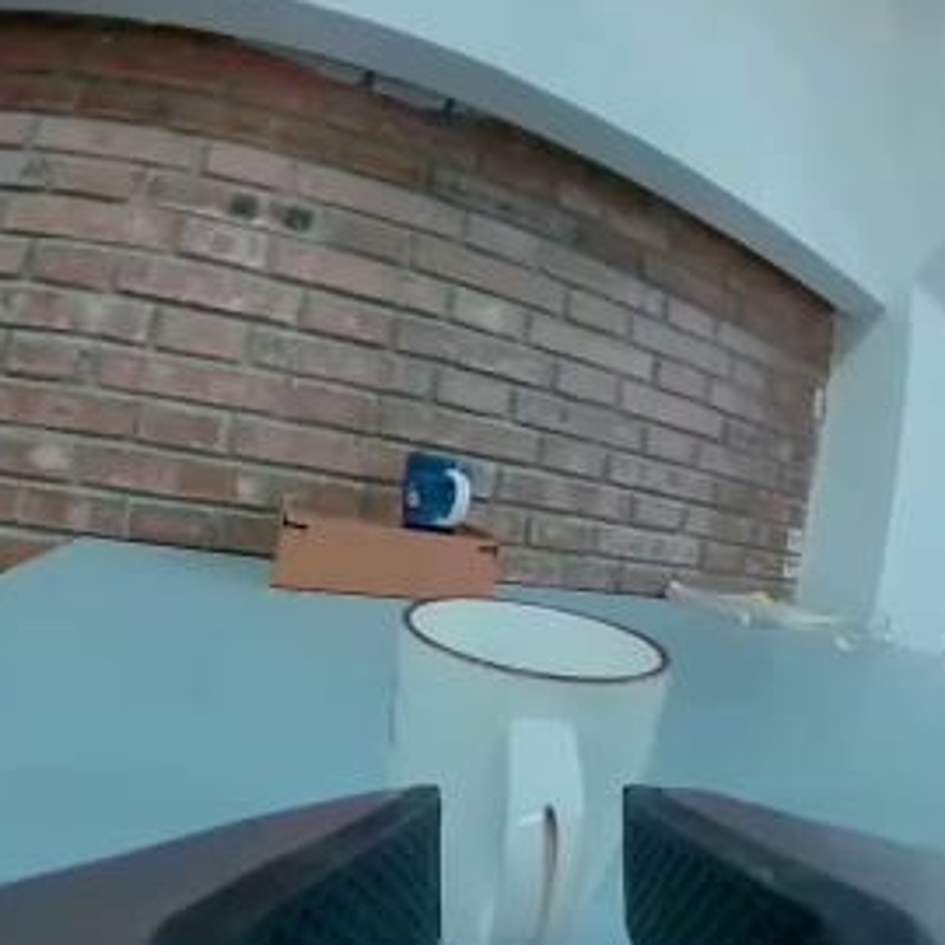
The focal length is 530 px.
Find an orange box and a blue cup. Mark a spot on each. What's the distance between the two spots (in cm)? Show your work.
Orange box: at (330, 554), depth ≈ 51.3 cm
Blue cup: at (439, 491), depth ≈ 56.5 cm
Offset in the image plane ≈ 12.3 cm
Depth offset = 56.5 - 51.3 = 5.2 cm
Total distance = sqrt(offset in the image plane^2 + depth offset^2) = sqrt(12.3^2 + 5.2^2) = 13.4 cm
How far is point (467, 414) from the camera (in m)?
0.717
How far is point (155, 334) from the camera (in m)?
0.534
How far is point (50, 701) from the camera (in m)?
0.198
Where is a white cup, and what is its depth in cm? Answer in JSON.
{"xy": [526, 712], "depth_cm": 10.2}
